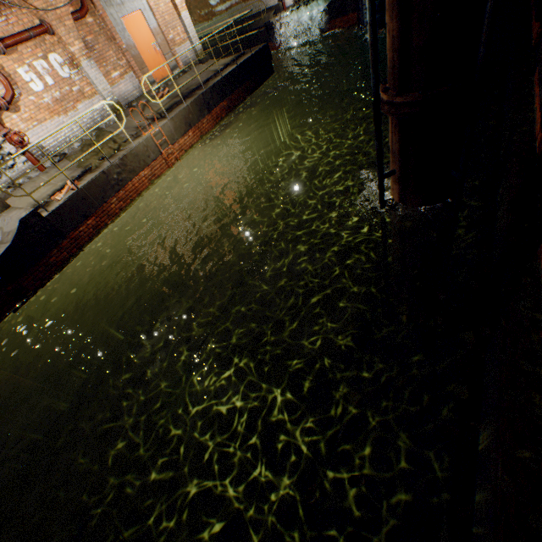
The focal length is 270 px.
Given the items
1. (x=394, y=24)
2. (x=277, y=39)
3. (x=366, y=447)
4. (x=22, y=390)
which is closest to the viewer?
(x=394, y=24)

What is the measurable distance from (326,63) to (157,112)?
12.1 m

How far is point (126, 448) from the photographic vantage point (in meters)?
7.59

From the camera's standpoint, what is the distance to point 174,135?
9680 mm

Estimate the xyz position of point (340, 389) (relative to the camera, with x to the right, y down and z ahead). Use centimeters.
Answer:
(174, 298, 684)

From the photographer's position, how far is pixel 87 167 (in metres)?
8.40

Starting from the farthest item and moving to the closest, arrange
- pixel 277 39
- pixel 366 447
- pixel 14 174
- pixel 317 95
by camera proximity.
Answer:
pixel 317 95 > pixel 277 39 > pixel 14 174 > pixel 366 447

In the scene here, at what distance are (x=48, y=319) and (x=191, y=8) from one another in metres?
23.9

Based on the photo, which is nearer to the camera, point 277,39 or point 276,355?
point 276,355

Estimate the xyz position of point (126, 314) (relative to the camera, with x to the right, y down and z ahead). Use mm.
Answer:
(-4941, 1492, 9273)

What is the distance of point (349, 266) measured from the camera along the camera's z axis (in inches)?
371

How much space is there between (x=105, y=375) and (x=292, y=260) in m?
7.50

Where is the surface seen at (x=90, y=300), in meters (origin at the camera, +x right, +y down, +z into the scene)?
(-5.49, 0.89, 8.23)

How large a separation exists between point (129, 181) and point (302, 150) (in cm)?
987

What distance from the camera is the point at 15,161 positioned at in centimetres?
803

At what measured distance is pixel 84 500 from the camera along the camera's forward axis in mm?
7031

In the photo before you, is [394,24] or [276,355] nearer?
[394,24]

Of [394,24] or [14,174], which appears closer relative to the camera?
[394,24]

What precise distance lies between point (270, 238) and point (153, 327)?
5737 millimetres

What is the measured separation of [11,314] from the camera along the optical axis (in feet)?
22.1

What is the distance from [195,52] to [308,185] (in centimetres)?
793

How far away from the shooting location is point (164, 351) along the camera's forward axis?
9.22m

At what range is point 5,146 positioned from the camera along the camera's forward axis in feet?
25.6
